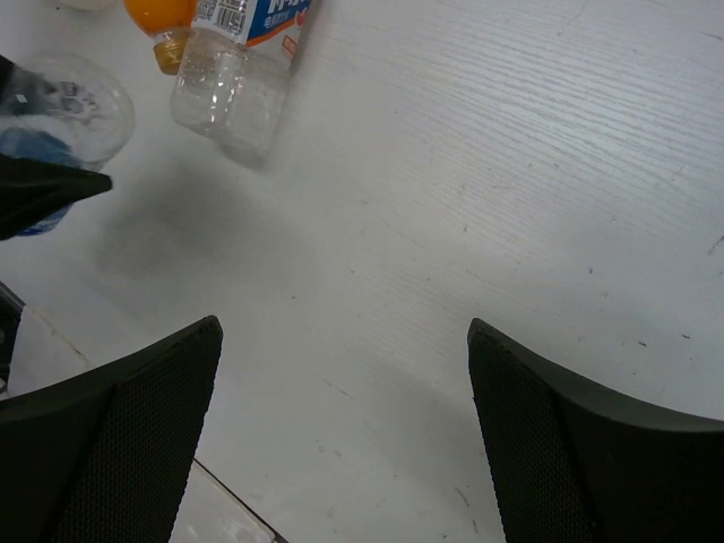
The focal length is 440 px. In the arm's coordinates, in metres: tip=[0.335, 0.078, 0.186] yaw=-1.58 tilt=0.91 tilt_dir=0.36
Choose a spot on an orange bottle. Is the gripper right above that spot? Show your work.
Orange bottle: pixel (164, 19)
Where the gripper would land: (461, 290)
Gap right in the picture ≈ -0.225 m
Gap up in the picture ≈ 0.208 m
Picture right, in the arm's axes = (cos(yaw), sin(yaw)) = (cos(-1.58), sin(-1.58)) = (-0.009, -1.000)
Picture up, in the arm's axes = (-sin(yaw), cos(yaw)) = (1.000, -0.009)
Move = gap right × picture right + gap up × picture up = -0.225 × (-0.009, -1.000) + 0.208 × (1.000, -0.009) = (0.210, 0.223) m
Goal = tip + move = (0.335, 0.078) + (0.210, 0.223) = (0.545, 0.301) m
Distance to move = √(0.210² + 0.223²) = 0.306 m
Lined up (within 0.02 m)? 0.306 ≥ 0.02, so no
